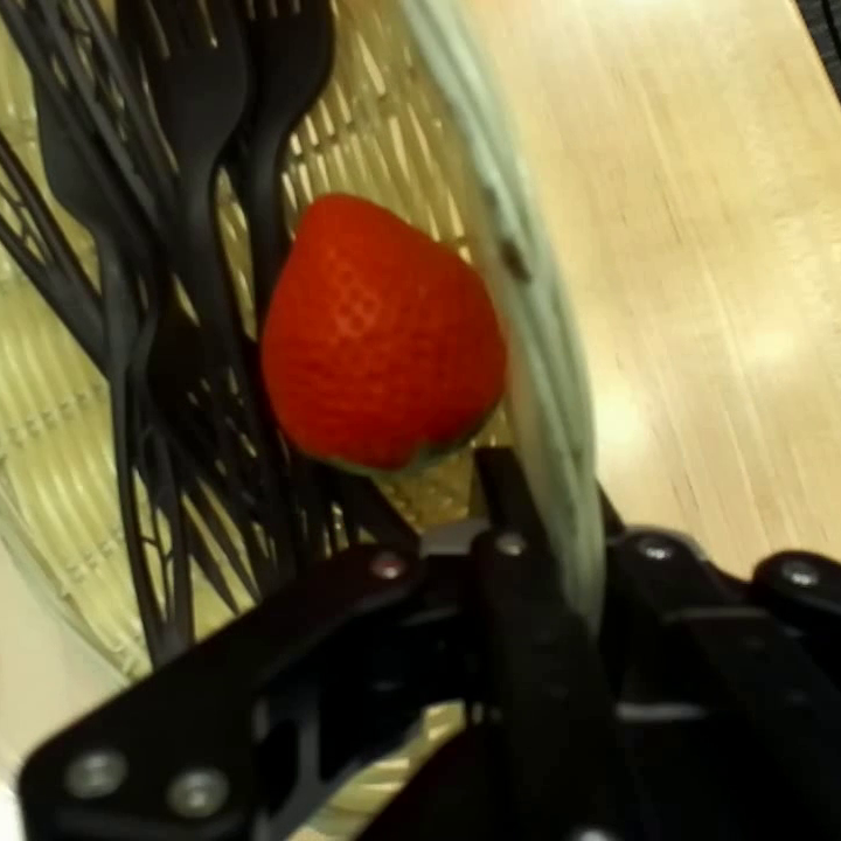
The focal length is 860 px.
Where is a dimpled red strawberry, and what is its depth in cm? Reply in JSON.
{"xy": [377, 332], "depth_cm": 15.2}
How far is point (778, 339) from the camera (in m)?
0.37
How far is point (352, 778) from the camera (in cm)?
11.2
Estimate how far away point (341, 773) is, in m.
0.11
